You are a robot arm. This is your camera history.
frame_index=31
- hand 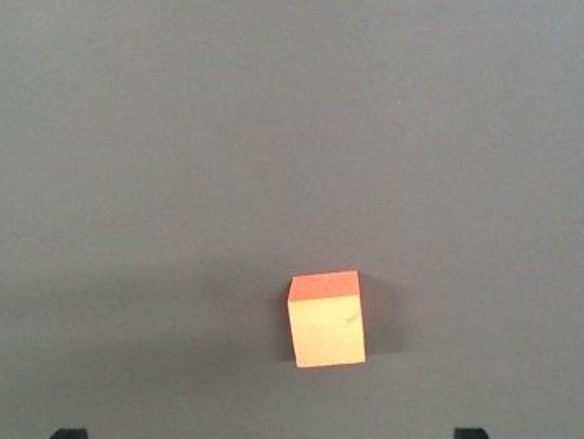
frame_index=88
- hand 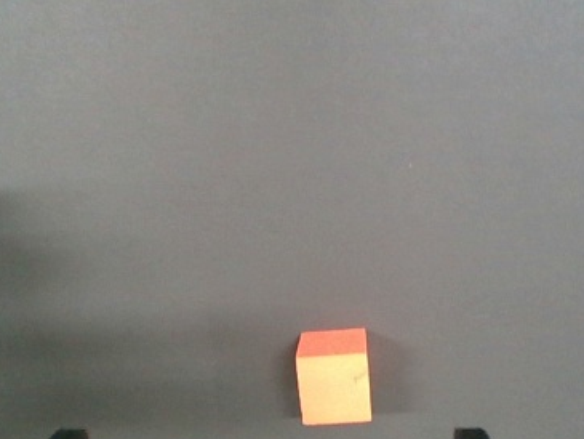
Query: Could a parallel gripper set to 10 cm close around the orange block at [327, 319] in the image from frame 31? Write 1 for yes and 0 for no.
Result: 1
